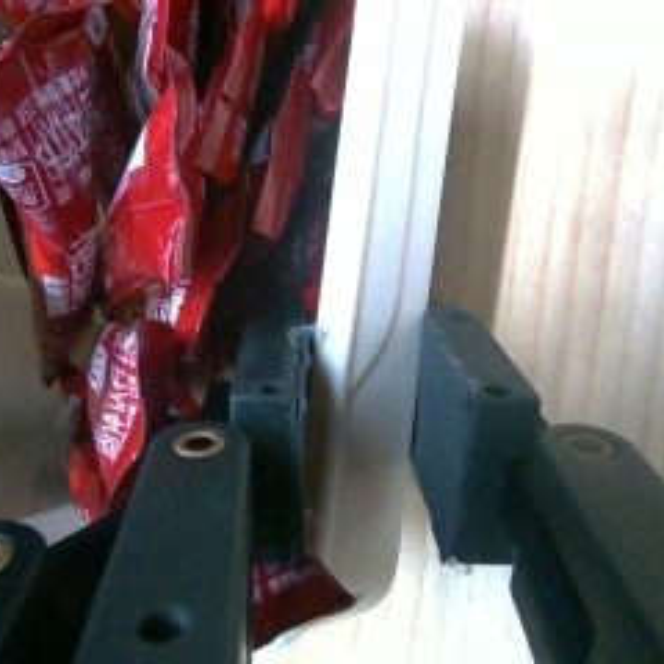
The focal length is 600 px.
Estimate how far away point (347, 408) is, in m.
0.09
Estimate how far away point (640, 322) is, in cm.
11.5
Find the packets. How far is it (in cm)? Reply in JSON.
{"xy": [131, 208], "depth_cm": 9.1}
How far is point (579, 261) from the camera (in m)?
0.12
